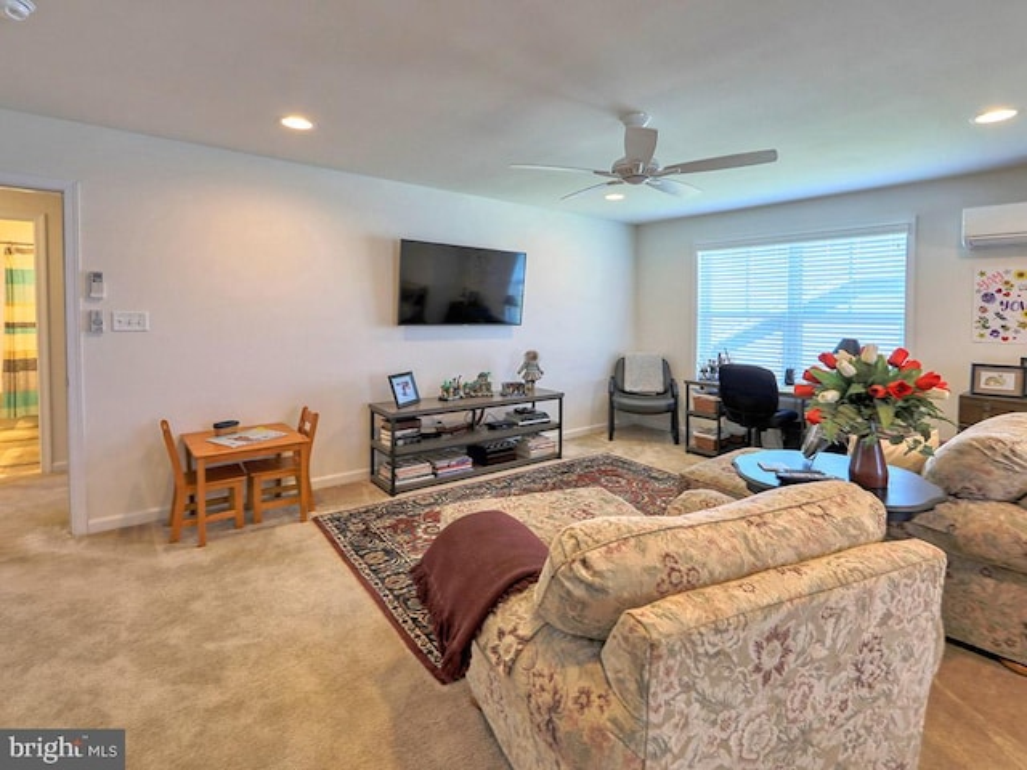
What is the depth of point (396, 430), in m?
4.043
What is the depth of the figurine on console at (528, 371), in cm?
502.7
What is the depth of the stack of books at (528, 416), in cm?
486.3
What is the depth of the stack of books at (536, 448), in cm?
480.5
